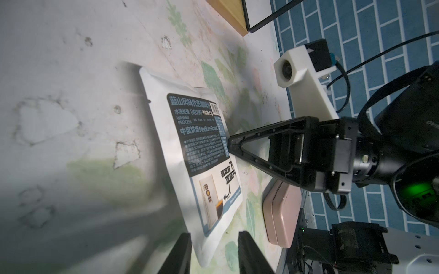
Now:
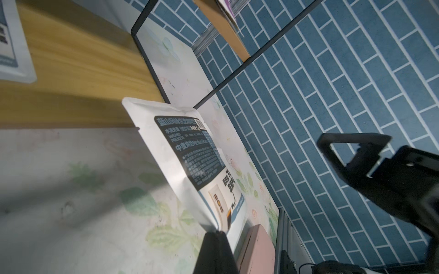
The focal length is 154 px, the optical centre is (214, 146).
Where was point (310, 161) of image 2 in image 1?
hidden
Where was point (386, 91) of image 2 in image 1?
out of view
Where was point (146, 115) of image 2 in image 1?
moved
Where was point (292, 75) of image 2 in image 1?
[379, 30]
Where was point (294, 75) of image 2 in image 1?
[383, 30]
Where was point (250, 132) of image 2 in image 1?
hidden
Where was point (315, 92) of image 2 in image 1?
[402, 57]
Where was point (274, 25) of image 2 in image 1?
out of view
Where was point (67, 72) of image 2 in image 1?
out of view
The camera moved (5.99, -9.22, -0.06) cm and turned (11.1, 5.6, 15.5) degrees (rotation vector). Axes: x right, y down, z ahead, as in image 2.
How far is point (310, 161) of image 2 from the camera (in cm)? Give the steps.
Match in image 1: hidden, so can't triangulate
Depth by eye ≈ 56.4 cm
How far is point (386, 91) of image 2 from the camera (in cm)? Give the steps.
Match in image 1: out of view, so can't triangulate
Depth by eye ≈ 44.5 cm
